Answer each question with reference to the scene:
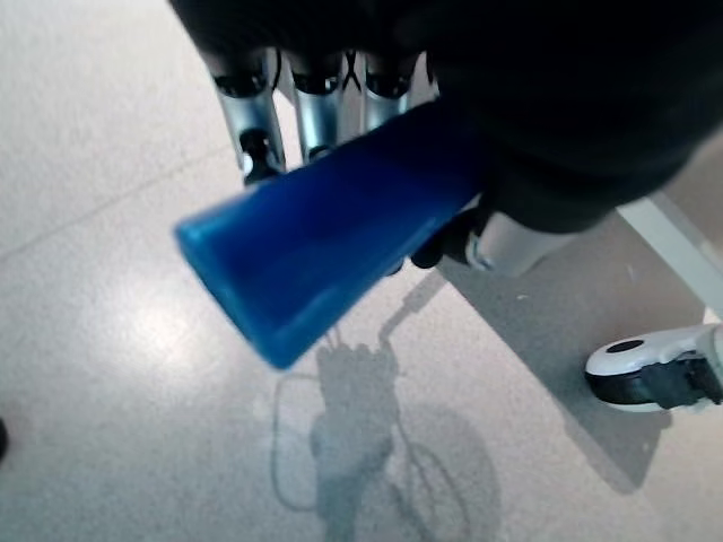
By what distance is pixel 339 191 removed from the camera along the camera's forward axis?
78 mm

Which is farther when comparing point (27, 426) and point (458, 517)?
point (458, 517)

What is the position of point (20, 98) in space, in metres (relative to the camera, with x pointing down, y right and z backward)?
(-0.204, -0.366, -0.364)

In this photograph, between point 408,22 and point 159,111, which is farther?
point 159,111

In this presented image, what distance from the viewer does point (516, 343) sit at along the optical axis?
419mm

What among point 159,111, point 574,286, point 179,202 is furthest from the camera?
point 574,286

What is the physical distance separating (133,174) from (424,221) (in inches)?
15.70

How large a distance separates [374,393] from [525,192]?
12.10 inches

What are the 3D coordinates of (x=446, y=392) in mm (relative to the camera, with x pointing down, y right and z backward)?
(108, 84, -376)

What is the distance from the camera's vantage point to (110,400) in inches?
11.69

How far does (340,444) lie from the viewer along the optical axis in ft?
1.09

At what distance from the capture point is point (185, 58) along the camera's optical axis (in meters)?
0.43

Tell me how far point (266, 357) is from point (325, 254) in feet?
0.10

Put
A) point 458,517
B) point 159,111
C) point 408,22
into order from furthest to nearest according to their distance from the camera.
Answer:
point 159,111 → point 458,517 → point 408,22

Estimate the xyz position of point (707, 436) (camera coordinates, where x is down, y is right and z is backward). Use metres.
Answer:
(0.186, 0.437, -0.448)

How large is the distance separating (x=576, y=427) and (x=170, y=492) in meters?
0.41

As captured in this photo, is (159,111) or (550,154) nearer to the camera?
(550,154)

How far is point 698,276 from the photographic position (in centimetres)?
33.1

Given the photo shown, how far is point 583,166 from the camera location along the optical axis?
6.4cm

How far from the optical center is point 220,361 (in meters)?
0.33

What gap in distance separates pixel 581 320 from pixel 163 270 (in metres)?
0.49

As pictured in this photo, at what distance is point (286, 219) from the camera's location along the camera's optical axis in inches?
2.91

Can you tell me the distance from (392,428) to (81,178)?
39.9 centimetres
